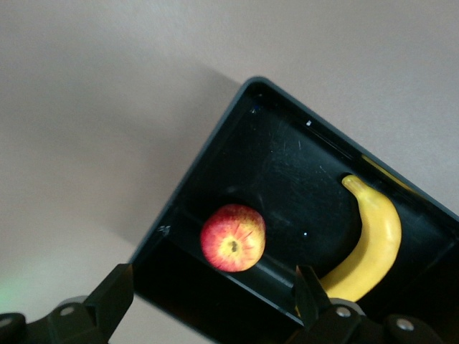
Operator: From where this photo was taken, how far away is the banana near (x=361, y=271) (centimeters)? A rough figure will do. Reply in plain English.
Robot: The camera is separated from the banana near (x=361, y=271) by 31 cm.
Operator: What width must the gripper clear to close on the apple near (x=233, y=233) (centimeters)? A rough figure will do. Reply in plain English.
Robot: The apple near (x=233, y=233) is roughly 7 cm across.
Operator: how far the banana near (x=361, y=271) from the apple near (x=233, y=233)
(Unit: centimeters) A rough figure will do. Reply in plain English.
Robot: The straight-line distance between the banana near (x=361, y=271) and the apple near (x=233, y=233) is 16 cm.
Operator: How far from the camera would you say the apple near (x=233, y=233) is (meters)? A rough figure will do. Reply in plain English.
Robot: Relative to the camera, the apple near (x=233, y=233) sits at a depth of 0.29 m.
